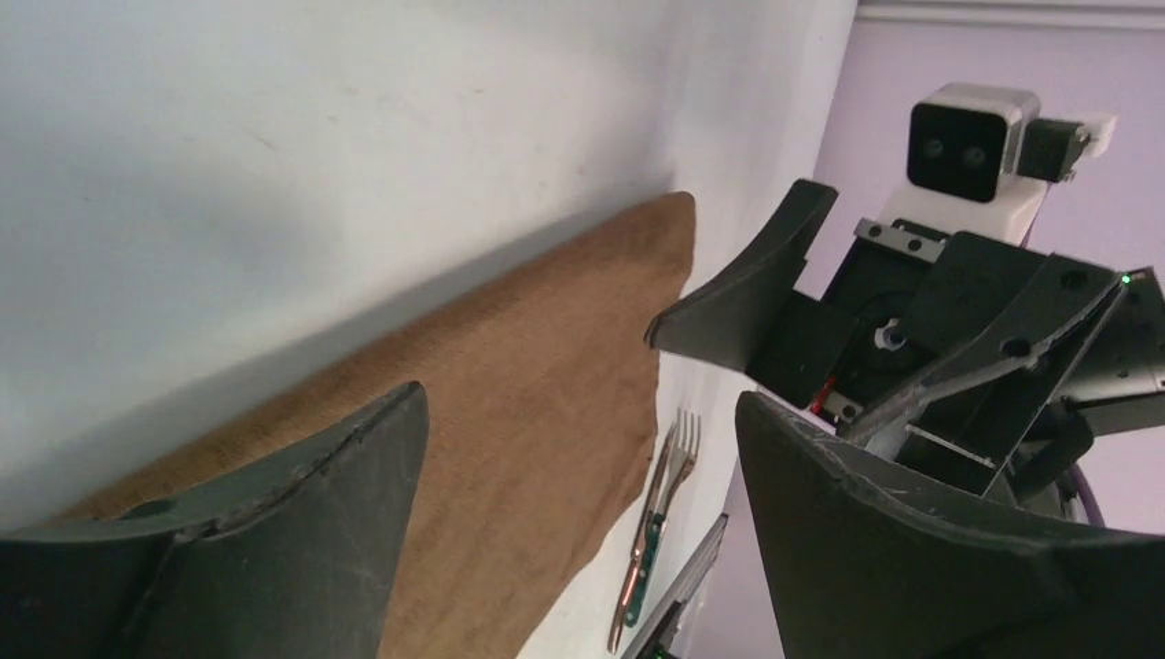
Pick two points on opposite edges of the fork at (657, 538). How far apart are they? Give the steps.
Real size ≈ 20.5 cm
Opposite edges: (632, 625), (694, 414)
Size in the image = √((694 - 632)² + (625 - 414)²) = 220 px
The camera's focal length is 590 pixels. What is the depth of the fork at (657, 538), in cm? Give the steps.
Depth = focal length × real size / size in the image = 590 × 20.5 / 220 = 55.0 cm
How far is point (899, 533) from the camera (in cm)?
7.2
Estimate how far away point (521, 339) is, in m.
0.241
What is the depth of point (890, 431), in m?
0.192
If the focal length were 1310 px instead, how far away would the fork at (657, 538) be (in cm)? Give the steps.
Depth = focal length × real size / size in the image = 1310 × 20.5 / 220 = 122.1 cm
